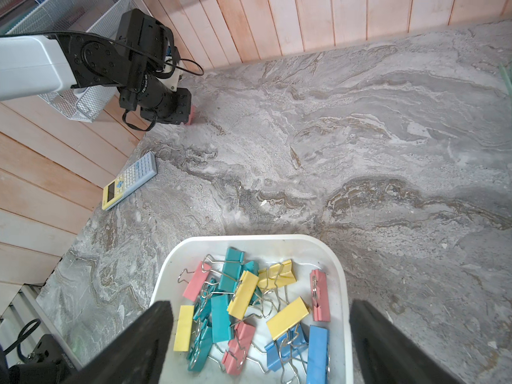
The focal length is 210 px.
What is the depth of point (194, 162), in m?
0.50
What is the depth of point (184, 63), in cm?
77.9
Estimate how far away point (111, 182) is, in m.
0.58
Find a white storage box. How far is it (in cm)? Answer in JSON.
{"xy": [265, 248], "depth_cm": 28.3}
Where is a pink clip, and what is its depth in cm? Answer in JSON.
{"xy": [318, 276], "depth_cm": 26.8}
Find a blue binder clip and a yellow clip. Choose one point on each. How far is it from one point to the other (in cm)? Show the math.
Blue binder clip: pixel (318, 333), depth: about 23.4 cm
Yellow clip: pixel (292, 314), depth: about 25.1 cm
Gap across the image: about 2.8 cm
Depth gap = 25.1 - 23.4 = 1.7 cm
Total distance = sqrt(gap across the image^2 + depth gap^2) = sqrt(2.8^2 + 1.7^2) = 3.3 cm
